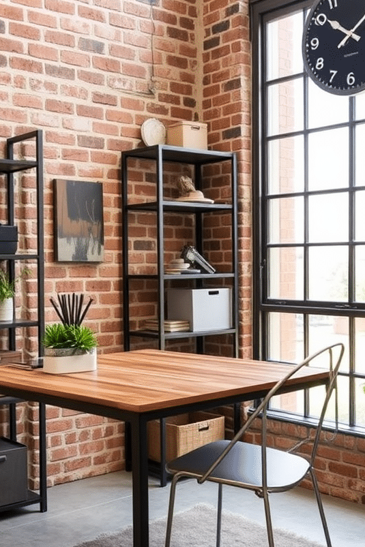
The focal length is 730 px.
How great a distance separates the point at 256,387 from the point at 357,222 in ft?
5.34

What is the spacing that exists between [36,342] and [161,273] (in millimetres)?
760

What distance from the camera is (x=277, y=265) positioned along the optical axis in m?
4.24

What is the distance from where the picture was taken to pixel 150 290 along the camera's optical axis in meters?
4.38

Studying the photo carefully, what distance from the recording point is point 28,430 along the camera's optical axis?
3835 mm

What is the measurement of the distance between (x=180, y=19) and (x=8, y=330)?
7.22ft

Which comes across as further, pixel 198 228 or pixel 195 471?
pixel 198 228

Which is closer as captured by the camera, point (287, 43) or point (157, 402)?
point (157, 402)

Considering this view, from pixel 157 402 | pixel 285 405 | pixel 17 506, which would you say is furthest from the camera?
pixel 285 405

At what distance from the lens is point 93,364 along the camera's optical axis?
109 inches

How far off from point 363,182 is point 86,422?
198cm

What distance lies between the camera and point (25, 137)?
3606 millimetres

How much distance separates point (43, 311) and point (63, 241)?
1.67ft

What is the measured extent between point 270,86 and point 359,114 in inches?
29.7

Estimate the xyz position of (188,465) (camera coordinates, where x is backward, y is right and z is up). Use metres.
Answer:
(-2.51, 0.02, -0.66)

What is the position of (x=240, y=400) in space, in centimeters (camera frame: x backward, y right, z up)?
(-236, 19, -41)

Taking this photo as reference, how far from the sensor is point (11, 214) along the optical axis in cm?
374

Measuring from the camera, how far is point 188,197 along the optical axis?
417cm

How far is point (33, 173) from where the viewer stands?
12.7ft

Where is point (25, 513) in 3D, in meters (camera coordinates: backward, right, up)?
(-3.50, -0.75, -1.15)

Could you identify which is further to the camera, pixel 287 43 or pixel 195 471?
pixel 287 43

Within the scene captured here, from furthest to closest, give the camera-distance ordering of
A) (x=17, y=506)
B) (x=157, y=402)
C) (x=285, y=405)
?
1. (x=285, y=405)
2. (x=17, y=506)
3. (x=157, y=402)

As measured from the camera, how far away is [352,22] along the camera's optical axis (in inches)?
146
